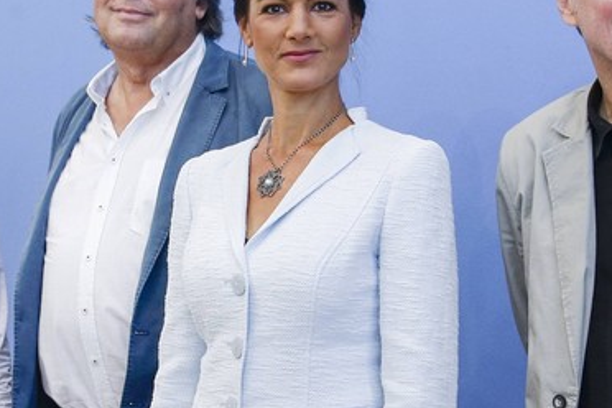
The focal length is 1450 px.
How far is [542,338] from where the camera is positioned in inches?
78.4

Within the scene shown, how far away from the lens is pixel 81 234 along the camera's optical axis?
2.42 meters

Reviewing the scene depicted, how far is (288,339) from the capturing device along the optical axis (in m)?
1.91

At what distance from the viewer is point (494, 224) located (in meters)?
2.74

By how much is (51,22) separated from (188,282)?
1.90 metres

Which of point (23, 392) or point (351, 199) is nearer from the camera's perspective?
point (351, 199)

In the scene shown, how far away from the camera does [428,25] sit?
2868 millimetres

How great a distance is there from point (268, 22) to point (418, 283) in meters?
0.44

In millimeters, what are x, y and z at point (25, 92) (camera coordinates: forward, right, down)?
(3855, -743, -294)

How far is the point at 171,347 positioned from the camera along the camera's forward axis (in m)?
2.10

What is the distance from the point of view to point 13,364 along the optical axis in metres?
2.46

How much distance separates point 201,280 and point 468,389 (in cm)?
94

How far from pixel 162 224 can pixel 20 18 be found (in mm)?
1728

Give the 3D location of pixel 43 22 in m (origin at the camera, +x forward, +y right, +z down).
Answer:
(3.80, -0.68, -0.47)

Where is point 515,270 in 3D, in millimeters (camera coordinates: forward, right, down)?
(2191, 315, 100)

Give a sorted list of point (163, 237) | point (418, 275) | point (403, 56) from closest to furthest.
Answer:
point (418, 275) → point (163, 237) → point (403, 56)

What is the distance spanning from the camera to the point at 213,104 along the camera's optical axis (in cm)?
243

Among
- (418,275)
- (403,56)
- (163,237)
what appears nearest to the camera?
(418,275)

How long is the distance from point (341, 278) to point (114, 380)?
60cm

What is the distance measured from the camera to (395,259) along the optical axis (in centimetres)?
190

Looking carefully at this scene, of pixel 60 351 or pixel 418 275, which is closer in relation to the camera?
pixel 418 275

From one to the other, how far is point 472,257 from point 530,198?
2.36ft

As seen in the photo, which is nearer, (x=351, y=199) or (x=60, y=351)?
(x=351, y=199)
